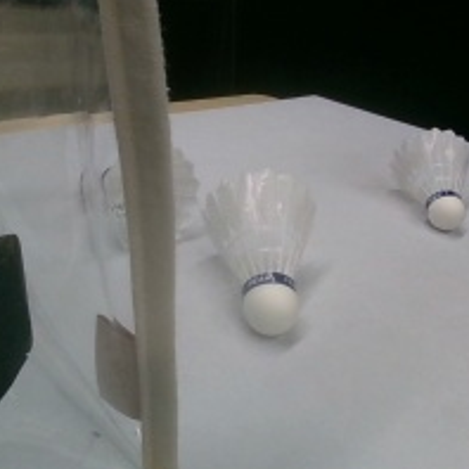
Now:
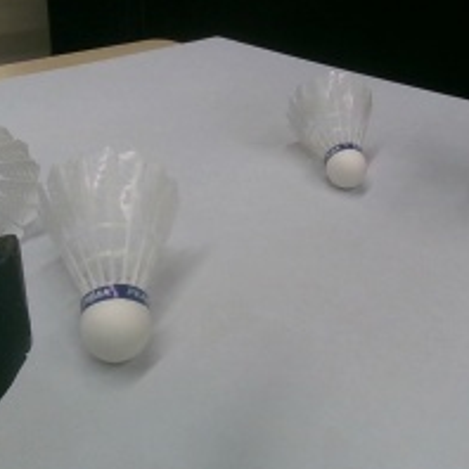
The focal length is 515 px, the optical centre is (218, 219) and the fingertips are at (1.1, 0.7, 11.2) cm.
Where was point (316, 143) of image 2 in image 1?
[418, 189]
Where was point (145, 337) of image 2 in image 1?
[293, 317]
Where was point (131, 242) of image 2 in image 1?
[285, 242]
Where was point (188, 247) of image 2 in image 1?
[314, 261]
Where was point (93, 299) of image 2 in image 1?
[256, 282]
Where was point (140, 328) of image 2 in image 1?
[291, 309]
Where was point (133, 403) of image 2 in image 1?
[283, 369]
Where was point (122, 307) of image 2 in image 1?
[278, 291]
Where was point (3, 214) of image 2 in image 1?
[164, 219]
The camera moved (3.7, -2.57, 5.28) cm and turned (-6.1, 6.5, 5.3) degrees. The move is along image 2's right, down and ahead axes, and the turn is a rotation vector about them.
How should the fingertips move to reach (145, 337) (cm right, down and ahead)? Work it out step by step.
Match in image 1: (293, 317)
Lens distortion: small
Without the rotation = (293, 317) rotated by (6.1, -6.5, -5.3) degrees = (239, 256)
Shift in x = 239 - 145 = 94 px
Pixels from centre = 239 - 218 = 21 px
Depth = (focal length * move right - pixels from centre * move ahead) / shift = (515 * 3.7 - 21 * 5.28) / 94 = (1905.5 - 110.88) / 94 = 1794.62 / 94 = 19.1 cm
Right of the camera = (x - centre x) * depth / focal length = (145 - 218) * 19.1 / 515 = -2.7 cm
Down from the camera = (y - centre y) * depth / focal length = (337 - 219) * 19.1 / 515 = 4.4 cm
Offset = (right, down, depth) - fingertips = (-2.7, 4.4, 19.1) - (1.1, 0.7, 11.2) = (-3.8, 3.7, 7.9) cm
If I closed now, would that point be between the fingertips? no
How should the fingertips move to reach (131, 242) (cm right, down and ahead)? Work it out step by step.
Match in image 1: (285, 242)
Lens distortion: small
Without the rotation = (285, 242) rotated by (6.1, -6.5, -5.3) degrees = (226, 184)
Shift in x = 226 - 131 = 95 px
Pixels from centre = 226 - 218 = 8 px
Depth = (focal length * move right - pixels from centre * move ahead) / shift = (515 * 3.7 - 8 * 5.28) / 95 = (1905.5 - 42.24) / 95 = 1863.26 / 95 = 19.6 cm
Right of the camera = (x - centre x) * depth / focal length = (131 - 218) * 19.6 / 515 = -3.3 cm
Down from the camera = (y - centre y) * depth / focal length = (242 - 219) * 19.6 / 515 = 0.9 cm
Offset = (right, down, depth) - fingertips = (-3.3, 0.9, 19.6) - (1.1, 0.7, 11.2) = (-4.4, 0.2, 8.4) cm
If I closed now, would that point be between the fingertips? no
